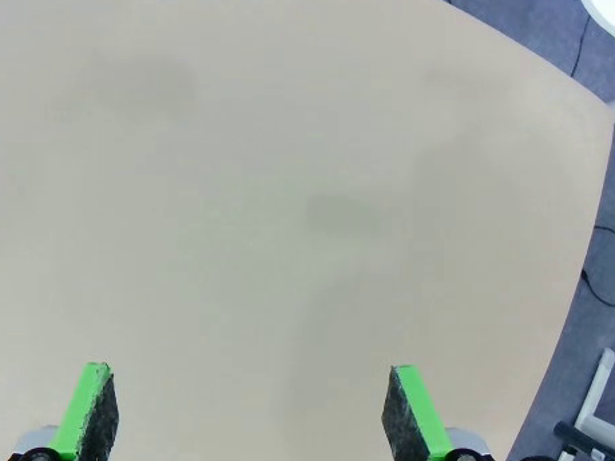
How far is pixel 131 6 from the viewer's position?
364 mm

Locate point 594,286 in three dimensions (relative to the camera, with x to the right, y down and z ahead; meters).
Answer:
(0.973, 0.178, 1.435)

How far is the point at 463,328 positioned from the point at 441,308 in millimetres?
27

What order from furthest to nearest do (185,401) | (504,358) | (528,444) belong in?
(528,444)
(504,358)
(185,401)

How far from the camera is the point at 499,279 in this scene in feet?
1.295

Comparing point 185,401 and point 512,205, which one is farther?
point 512,205

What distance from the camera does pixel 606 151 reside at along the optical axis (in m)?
0.419

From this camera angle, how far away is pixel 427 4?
400mm

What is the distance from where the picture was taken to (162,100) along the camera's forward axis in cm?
36.4

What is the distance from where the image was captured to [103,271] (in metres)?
0.353

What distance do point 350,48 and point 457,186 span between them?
14.5 centimetres

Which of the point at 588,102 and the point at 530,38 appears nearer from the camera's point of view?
the point at 588,102

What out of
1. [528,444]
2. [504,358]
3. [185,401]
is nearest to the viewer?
[185,401]

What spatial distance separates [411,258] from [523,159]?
141mm

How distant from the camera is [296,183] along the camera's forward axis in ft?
1.231

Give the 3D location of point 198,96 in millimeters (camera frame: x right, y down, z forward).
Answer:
(-85, -107, 368)

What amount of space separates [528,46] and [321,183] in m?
1.393

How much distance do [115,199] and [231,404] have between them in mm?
185

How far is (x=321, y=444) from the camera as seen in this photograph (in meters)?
0.370

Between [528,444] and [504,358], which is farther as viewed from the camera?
[528,444]

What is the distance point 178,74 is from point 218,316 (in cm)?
19.5

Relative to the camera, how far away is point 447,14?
40.2 centimetres

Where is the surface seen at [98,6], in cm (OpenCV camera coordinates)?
(-17.6, -19.6, 36.0)
